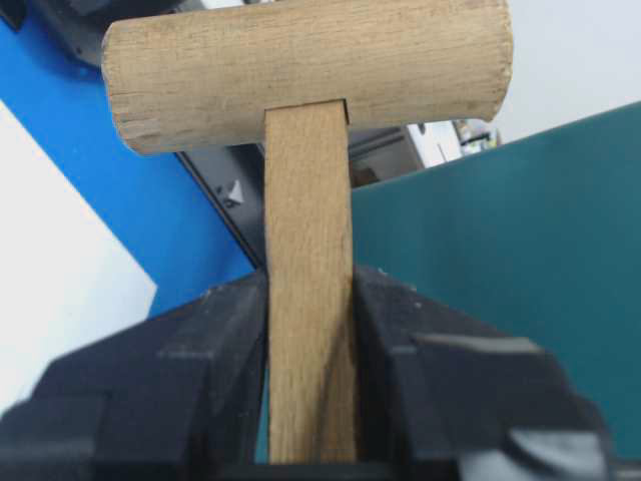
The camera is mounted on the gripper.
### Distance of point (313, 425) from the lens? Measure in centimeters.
13.7 centimeters

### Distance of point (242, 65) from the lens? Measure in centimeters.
15.6 centimeters

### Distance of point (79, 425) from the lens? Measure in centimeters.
6.8 centimeters

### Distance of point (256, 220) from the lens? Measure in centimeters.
69.3 centimeters

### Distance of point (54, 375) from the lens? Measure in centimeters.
7.9 centimeters

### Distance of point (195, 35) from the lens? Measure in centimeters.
15.8 centimeters

